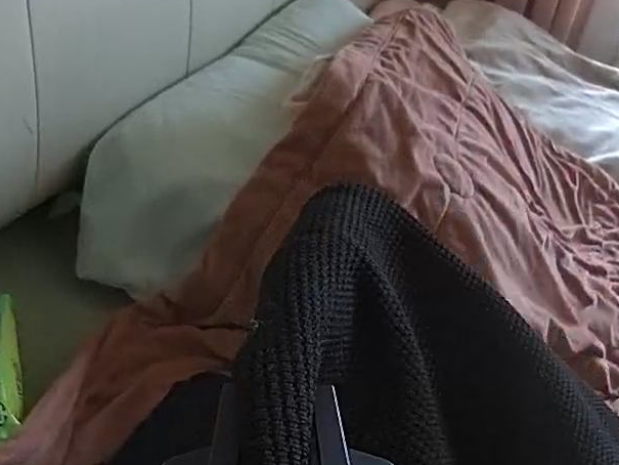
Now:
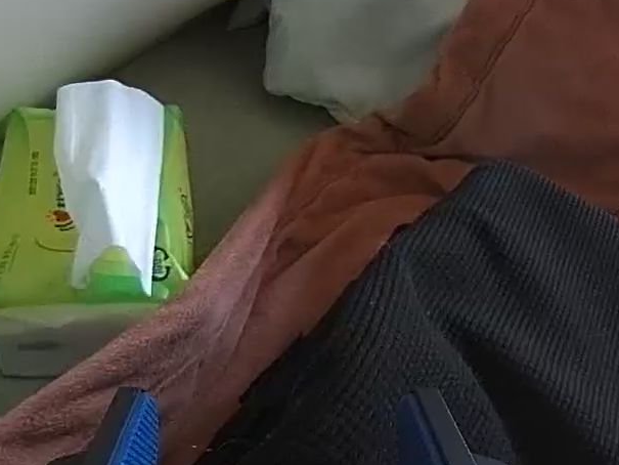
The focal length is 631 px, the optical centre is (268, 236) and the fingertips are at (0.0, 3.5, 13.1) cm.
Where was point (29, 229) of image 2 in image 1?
out of view
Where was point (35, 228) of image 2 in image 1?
out of view
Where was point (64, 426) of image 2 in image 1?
out of view
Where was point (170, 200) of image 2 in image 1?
[5, 367]
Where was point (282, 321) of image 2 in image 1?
[89, 454]
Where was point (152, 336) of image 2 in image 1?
out of view
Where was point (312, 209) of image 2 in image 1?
[111, 371]
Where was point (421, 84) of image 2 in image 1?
[193, 270]
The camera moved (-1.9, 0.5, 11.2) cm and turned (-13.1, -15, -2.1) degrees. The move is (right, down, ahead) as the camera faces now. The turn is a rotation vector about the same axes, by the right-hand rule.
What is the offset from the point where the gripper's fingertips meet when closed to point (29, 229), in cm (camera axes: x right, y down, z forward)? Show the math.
Match in image 1: out of view, so can't triangulate
Depth ≈ 25.2 cm
Right of the camera ≈ -10.1 cm
Down from the camera ≈ -0.3 cm
From the fingertips = (right, down, depth) - fingertips = (-10.1, -0.3, 25.2) - (0.0, 3.5, 13.1) = (-10.1, -3.8, 12.1) cm
Is that point where the fingertips would close? no
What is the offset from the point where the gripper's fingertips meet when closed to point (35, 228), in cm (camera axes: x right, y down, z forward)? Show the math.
Match in image 1: out of view, so can't triangulate
Depth ≈ 25.2 cm
Right of the camera ≈ -9.8 cm
Down from the camera ≈ -0.3 cm
From the fingertips = (right, down, depth) - fingertips = (-9.8, -0.3, 25.2) - (0.0, 3.5, 13.1) = (-9.8, -3.8, 12.1) cm
Is that point where the fingertips would close? no
